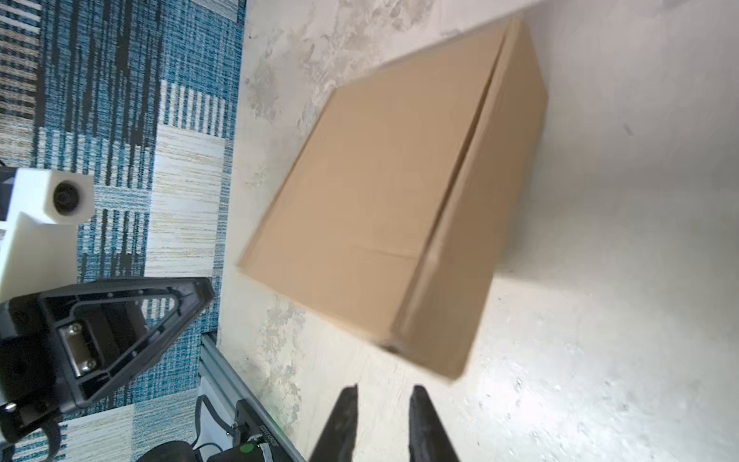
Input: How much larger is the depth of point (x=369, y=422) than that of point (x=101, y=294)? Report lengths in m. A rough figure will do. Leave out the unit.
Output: 0.08
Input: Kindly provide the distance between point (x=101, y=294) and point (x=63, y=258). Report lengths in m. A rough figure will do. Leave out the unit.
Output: 0.06
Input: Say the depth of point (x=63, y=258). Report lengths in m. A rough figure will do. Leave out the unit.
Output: 0.22
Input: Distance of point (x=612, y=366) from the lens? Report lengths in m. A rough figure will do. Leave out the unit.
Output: 0.15
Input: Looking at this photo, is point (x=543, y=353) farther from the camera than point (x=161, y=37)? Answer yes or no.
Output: No.
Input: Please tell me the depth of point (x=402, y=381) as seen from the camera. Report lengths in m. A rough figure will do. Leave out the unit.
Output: 0.25
